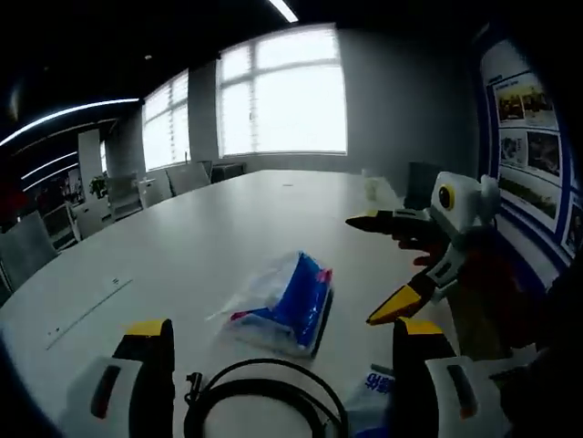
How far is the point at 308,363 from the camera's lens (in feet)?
0.577

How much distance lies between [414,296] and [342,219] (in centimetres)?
43.5

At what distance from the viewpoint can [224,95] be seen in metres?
2.274

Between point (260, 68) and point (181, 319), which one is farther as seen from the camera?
point (260, 68)

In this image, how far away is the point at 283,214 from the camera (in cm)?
60.4

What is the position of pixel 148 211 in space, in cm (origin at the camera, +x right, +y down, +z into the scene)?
(-68.3, -10.2, 76.5)

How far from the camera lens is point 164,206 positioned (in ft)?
2.660

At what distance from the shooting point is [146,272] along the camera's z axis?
1.072 feet

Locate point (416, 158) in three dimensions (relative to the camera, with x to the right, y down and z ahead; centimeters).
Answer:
(136.0, -78.0, 160.7)

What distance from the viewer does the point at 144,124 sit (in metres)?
3.137

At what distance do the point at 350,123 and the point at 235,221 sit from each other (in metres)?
1.858

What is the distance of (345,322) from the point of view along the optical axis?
0.227 metres

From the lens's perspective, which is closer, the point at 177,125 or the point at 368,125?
the point at 368,125

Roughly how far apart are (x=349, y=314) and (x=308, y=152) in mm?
2178

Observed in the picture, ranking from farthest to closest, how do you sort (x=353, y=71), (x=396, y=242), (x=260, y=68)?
1. (x=260, y=68)
2. (x=353, y=71)
3. (x=396, y=242)

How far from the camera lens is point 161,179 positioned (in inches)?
121.47

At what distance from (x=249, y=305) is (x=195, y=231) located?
1.326ft

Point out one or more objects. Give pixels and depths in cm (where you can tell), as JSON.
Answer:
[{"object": "thin strip", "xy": [91, 308]}, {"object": "white table", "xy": [209, 237], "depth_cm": 47.3}, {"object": "white printed packet", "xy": [368, 391]}, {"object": "coiled black cable", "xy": [260, 402]}]
